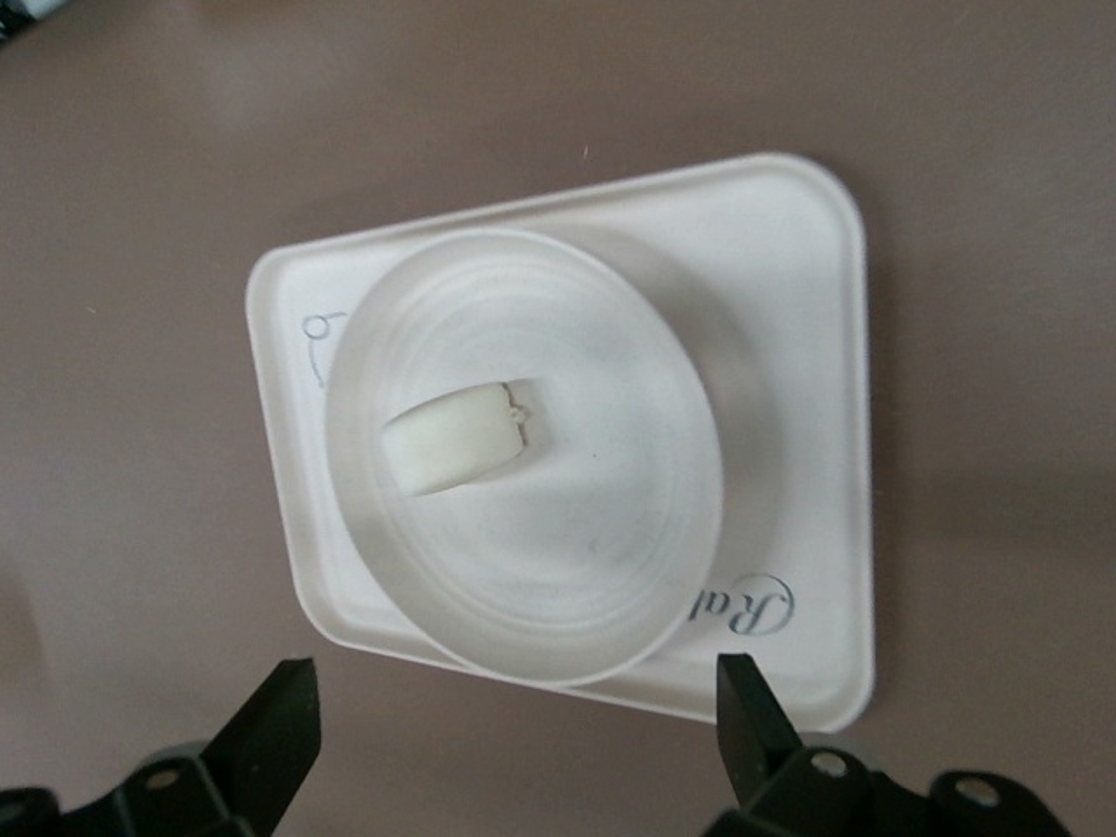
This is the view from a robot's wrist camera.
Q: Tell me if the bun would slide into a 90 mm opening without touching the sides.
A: Yes
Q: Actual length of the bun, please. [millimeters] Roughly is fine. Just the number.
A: 63
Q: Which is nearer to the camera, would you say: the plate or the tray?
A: tray
